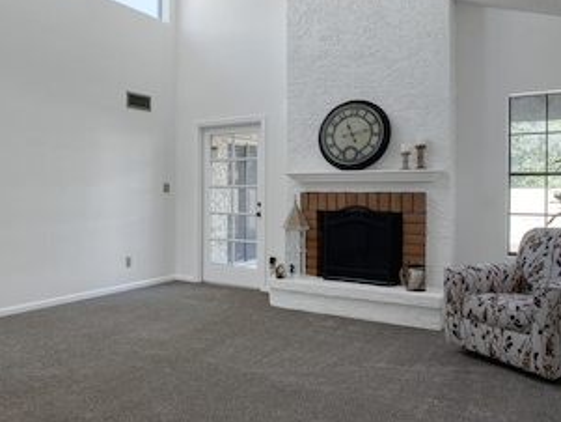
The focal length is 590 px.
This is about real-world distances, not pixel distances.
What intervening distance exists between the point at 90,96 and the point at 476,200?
12.5 ft

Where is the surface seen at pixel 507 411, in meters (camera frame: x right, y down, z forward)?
(1.15, 1.04, 3.35)

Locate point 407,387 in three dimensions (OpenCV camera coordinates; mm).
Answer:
(713, 1033, 3660)

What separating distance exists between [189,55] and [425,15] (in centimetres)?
282

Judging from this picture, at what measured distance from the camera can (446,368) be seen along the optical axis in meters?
4.08

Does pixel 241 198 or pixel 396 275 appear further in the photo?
pixel 241 198

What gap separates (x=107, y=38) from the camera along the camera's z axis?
6.00m

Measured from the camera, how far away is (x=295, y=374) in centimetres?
378

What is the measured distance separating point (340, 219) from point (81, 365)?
3.04 metres

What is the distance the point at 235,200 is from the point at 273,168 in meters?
0.64

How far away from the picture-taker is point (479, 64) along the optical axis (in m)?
5.59

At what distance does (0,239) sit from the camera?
485 centimetres

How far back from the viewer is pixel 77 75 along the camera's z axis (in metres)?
5.62

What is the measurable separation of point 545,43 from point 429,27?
36.2 inches

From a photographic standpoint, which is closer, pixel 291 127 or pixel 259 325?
pixel 259 325

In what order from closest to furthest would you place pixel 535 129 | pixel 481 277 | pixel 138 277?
pixel 481 277 → pixel 535 129 → pixel 138 277

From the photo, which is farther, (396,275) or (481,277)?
(396,275)

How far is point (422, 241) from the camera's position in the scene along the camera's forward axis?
5602 mm

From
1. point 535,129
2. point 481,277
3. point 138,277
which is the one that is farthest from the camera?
point 138,277

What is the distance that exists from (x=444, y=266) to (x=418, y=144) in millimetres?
1100

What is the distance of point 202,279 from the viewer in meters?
7.04

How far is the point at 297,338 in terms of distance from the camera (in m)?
4.67

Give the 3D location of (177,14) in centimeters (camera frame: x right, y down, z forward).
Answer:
(-129, -245, 712)
